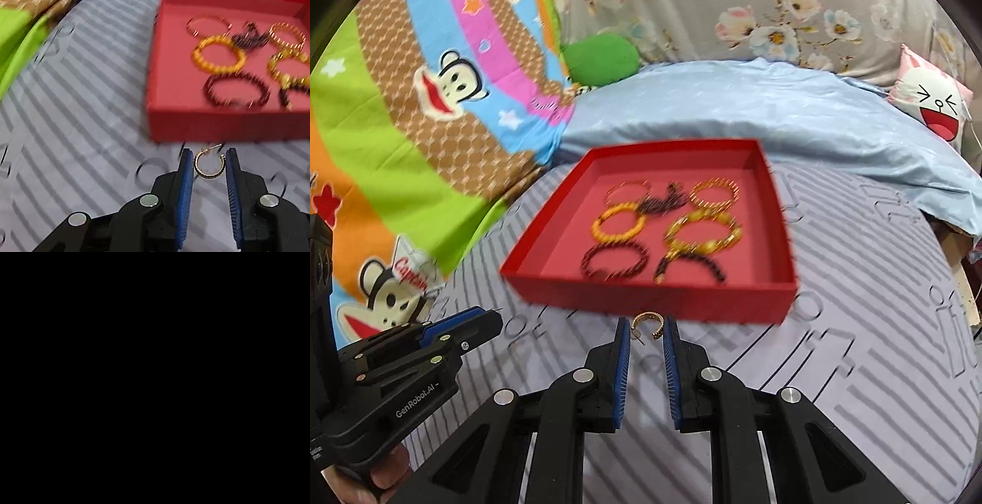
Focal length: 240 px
Is distance camera to the spot at pixel (30, 66) smaller than 60 cm? Write 1 for yes and 0 for no.
1
The spot at pixel (213, 14): how much farther than the red tray near (247, 126) (centimetres)?
14.1 cm
Need to know the nearer one: the spot at pixel (233, 61) or the spot at pixel (295, 14).
the spot at pixel (233, 61)
What's the as-the-crow-flies distance from the red tray near (247, 126) to the spot at pixel (213, 14) (centimetres)?
21.9 cm
